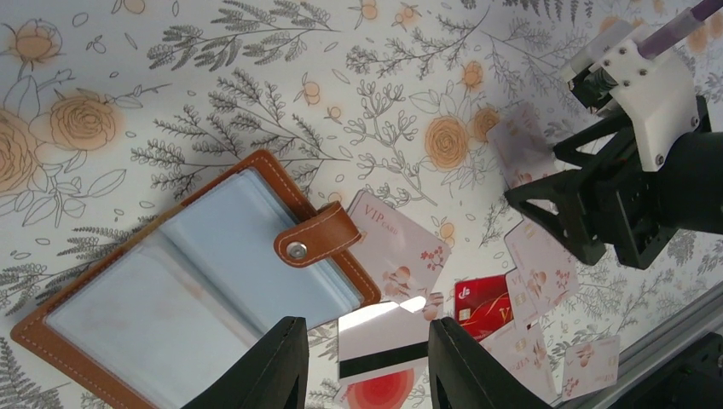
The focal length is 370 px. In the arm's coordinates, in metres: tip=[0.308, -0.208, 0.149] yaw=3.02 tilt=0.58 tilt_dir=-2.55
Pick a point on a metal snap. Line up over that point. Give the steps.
Metal snap: at (297, 247)
Going straight down, the gripper lands at: (285, 263)
Offset right in the picture ≈ 0.005 m
Offset up in the picture ≈ 0.009 m
Picture right, in the arm's axes = (cos(yaw), sin(yaw)) = (cos(3.02), sin(3.02)) = (-0.993, 0.121)
Picture up, in the arm's axes = (-sin(yaw), cos(yaw)) = (-0.121, -0.993)
Move = offset right × picture right + offset up × picture up = 0.005 × (-0.993, 0.121) + 0.009 × (-0.121, -0.993) = (-0.006, -0.008) m
Goal = tip + move = (0.308, -0.208) + (-0.006, -0.008) = (0.302, -0.216) m
Length of the move = √((-0.006)² + (-0.008)²) = 0.010 m
Lined up before moving (within 0.02 m)? 0.010 < 0.02, so yes
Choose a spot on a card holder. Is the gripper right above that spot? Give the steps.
Card holder: at (240, 262)
Going straight down, the gripper lands at: (285, 263)
Offset right in the picture ≈ -0.019 m
Offset up in the picture ≈ -0.002 m
Picture right, in the arm's axes = (cos(yaw), sin(yaw)) = (cos(3.02), sin(3.02)) = (-0.993, 0.121)
Picture up, in the arm's axes = (-sin(yaw), cos(yaw)) = (-0.121, -0.993)
Move = offset right × picture right + offset up × picture up = -0.019 × (-0.993, 0.121) + (-0.002) × (-0.121, -0.993) = (0.019, 0.000) m
Goal = tip + move = (0.308, -0.208) + (0.019, 0.000) = (0.327, -0.208) m
Length of the move = √(0.019² + 0.000²) = 0.019 m
Lined up (within 0.02 m)? 0.019 < 0.02, so yes
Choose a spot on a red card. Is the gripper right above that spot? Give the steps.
Red card: at (482, 308)
Going straight down, the gripper lands at: (285, 263)
Offset right in the picture ≈ 0.171 m
Offset up in the picture ≈ -0.068 m
Picture right, in the arm's axes = (cos(yaw), sin(yaw)) = (cos(3.02), sin(3.02)) = (-0.993, 0.121)
Picture up, in the arm's axes = (-sin(yaw), cos(yaw)) = (-0.121, -0.993)
Move = offset right × picture right + offset up × picture up = 0.171 × (-0.993, 0.121) + (-0.068) × (-0.121, -0.993) = (-0.162, 0.088) m
Goal = tip + move = (0.308, -0.208) + (-0.162, 0.088) = (0.146, -0.120) m
Length of the move = √((-0.162)² + 0.088²) = 0.184 m
Lined up (within 0.02 m)? 0.184 ≥ 0.02, so no
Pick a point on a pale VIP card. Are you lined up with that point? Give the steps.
Pale VIP card: at (593, 357)
Going straight down, the gripper lands at: (285, 263)
Offset right in the picture ≈ 0.320 m
Offset up in the picture ≈ -0.144 m
Picture right, in the arm's axes = (cos(yaw), sin(yaw)) = (cos(3.02), sin(3.02)) = (-0.993, 0.121)
Picture up, in the arm's axes = (-sin(yaw), cos(yaw)) = (-0.121, -0.993)
Move = offset right × picture right + offset up × picture up = 0.320 × (-0.993, 0.121) + (-0.144) × (-0.121, -0.993) = (-0.300, 0.182) m
Goal = tip + move = (0.308, -0.208) + (-0.300, 0.182) = (0.008, -0.026) m
Length of the move = √((-0.300)² + 0.182²) = 0.351 m
Lined up (within 0.02 m)? 0.351 ≥ 0.02, so no
